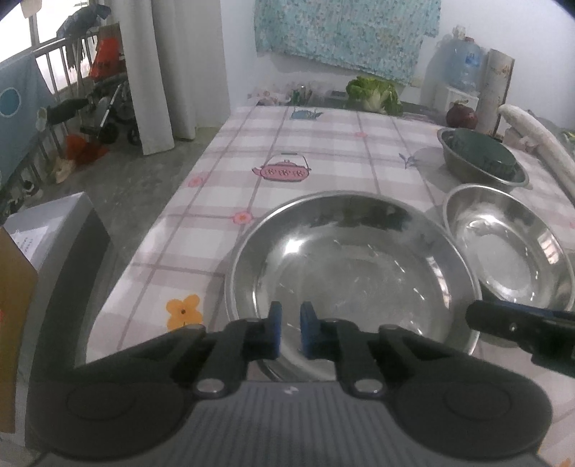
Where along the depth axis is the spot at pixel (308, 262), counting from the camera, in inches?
9.2 in
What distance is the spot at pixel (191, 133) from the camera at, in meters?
1.505 m
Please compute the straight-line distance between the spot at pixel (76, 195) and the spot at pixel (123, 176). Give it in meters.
0.974 m
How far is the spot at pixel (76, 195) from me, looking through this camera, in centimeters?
47.9 cm
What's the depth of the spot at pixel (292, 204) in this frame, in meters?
0.240 m
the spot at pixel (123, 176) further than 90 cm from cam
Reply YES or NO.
YES
